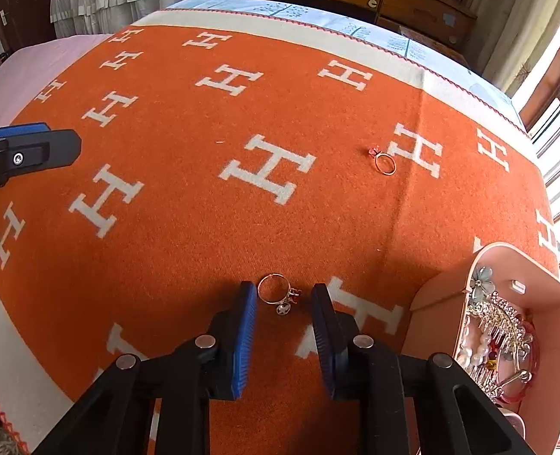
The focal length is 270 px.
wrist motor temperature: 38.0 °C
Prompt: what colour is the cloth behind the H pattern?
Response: Orange

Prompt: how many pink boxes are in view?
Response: There is one pink box.

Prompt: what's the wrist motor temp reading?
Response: 38.0 °C

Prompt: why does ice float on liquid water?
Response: Ice floats because it is less dense than liquid water.

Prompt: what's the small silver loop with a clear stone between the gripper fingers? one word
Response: Ring

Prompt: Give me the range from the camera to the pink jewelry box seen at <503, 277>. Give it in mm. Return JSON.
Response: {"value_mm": 110}

